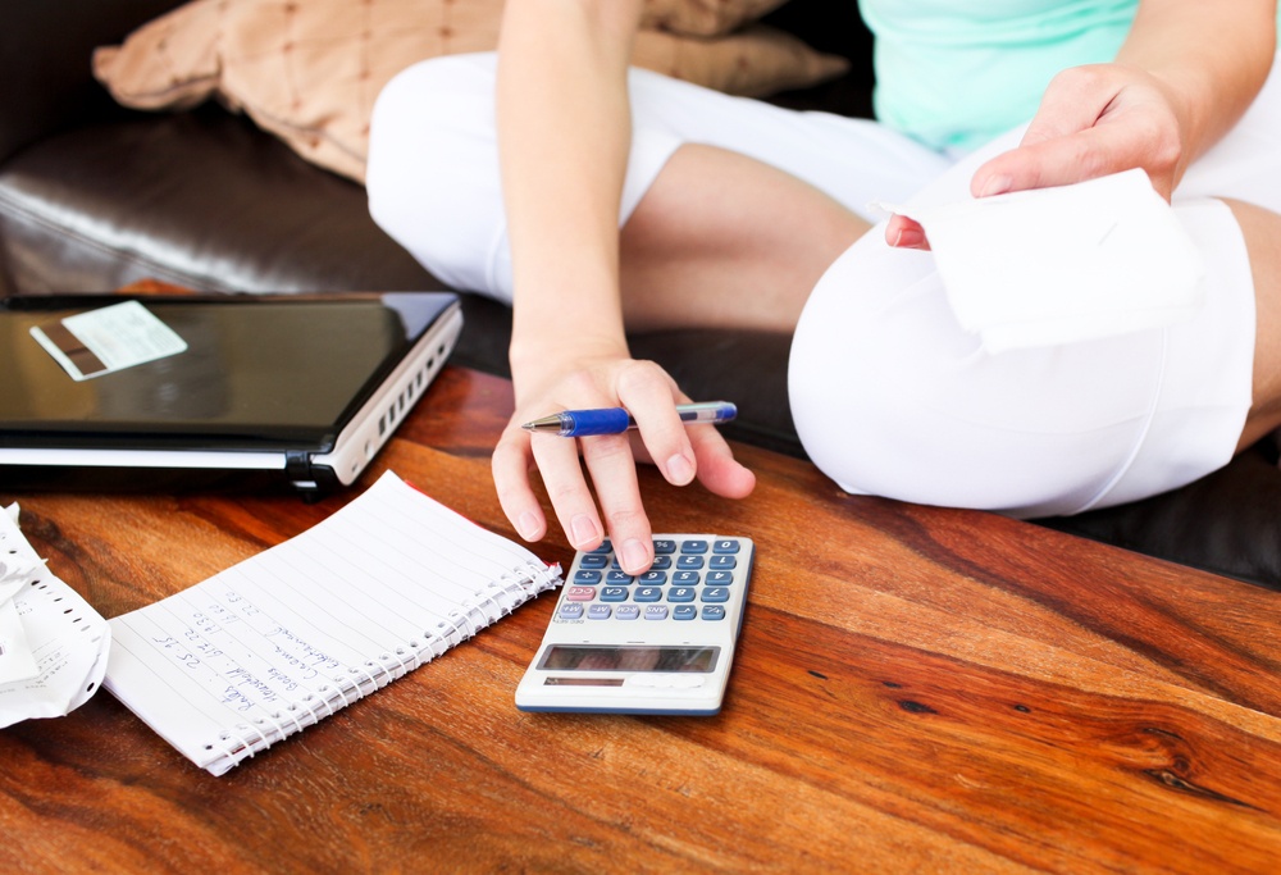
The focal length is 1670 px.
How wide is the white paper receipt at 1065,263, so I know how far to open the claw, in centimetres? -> 7.1 centimeters.
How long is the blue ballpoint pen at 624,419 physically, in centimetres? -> 11.6 centimeters.
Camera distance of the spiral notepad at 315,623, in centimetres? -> 85.9 centimeters.
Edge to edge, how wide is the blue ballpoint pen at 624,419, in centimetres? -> 1.1 centimeters.
